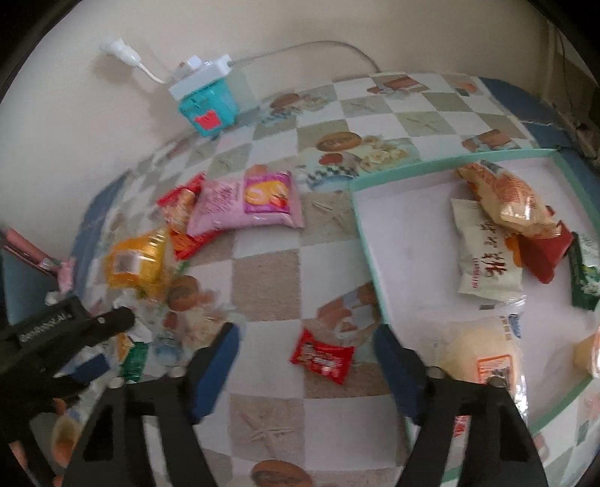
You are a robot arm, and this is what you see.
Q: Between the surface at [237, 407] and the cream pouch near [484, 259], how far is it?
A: 21.6 centimetres
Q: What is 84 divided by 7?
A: It's 12
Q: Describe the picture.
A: A gripper's dark jaws reach over a table with a checked, food-patterned cover, where packaged snacks lie loose and in a white tray with a green rim.
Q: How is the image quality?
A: The image is somewhat dim and soft, with dark corners.
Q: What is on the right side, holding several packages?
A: A white tray with a green rim
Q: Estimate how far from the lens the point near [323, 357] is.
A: 14.8 centimetres
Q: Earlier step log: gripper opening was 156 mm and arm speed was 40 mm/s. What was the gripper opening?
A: The gripper opening was 156 mm.
